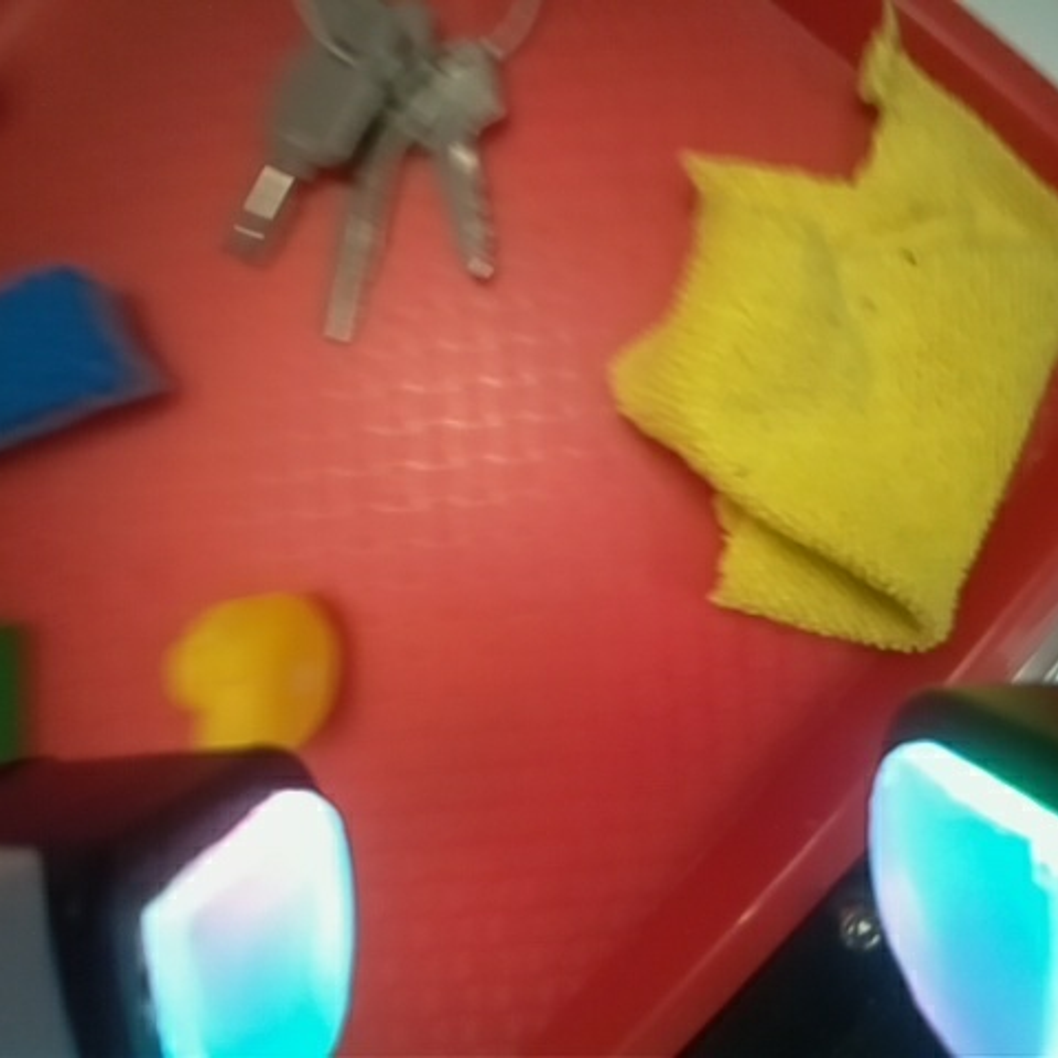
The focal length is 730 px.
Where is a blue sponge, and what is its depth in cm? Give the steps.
Pixel: (42, 358)
Opposite edges: (6, 288), (57, 429)
Span in the image = √((57 - 6)² + (429 - 288)²) = 150 px
True span ≈ 2.9 cm
Distance = focal length · true span / span in the image = 730 · 2.9 / 150 = 14.1 cm
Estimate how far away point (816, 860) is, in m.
0.142
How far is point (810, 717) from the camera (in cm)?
15.8
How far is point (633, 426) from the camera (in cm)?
15.5
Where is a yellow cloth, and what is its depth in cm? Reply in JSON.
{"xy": [845, 369], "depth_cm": 13.3}
